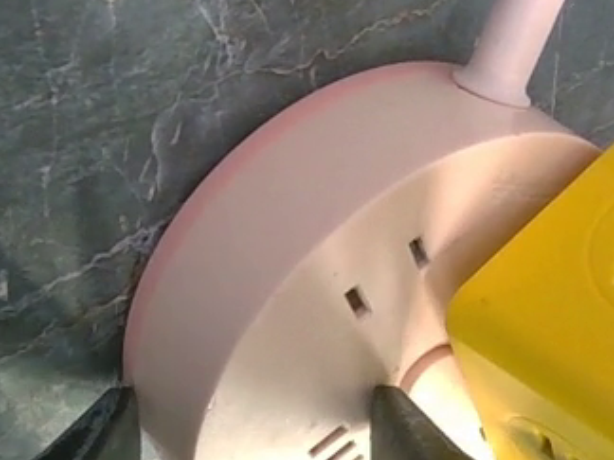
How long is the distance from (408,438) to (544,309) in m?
0.028

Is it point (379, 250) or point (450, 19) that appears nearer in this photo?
point (379, 250)

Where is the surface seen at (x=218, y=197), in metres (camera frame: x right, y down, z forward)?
(-0.014, -0.005, 0.132)

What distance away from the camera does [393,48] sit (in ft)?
0.475

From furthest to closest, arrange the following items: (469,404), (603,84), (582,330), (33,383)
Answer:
1. (603,84)
2. (469,404)
3. (33,383)
4. (582,330)

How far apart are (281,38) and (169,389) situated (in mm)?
59

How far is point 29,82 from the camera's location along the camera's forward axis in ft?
0.364

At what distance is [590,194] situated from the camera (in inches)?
5.22

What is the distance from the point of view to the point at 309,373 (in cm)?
13.2

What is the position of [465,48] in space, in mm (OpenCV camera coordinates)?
(29, -33, 154)

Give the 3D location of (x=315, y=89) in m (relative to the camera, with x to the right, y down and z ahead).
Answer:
(0.001, -0.023, 0.140)

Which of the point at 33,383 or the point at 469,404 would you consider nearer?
the point at 33,383

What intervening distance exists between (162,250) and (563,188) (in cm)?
6.8

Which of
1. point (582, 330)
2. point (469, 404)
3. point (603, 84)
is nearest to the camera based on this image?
point (582, 330)

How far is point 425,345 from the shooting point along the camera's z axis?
5.71 inches

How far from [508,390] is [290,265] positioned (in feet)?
0.131

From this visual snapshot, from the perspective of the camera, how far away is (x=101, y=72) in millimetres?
116

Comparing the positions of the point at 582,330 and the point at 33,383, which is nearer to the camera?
the point at 582,330

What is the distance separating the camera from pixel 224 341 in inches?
4.81

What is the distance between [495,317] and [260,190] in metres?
0.041

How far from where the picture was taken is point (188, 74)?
0.409 feet

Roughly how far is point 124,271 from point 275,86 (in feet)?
0.130

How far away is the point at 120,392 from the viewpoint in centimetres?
13.2
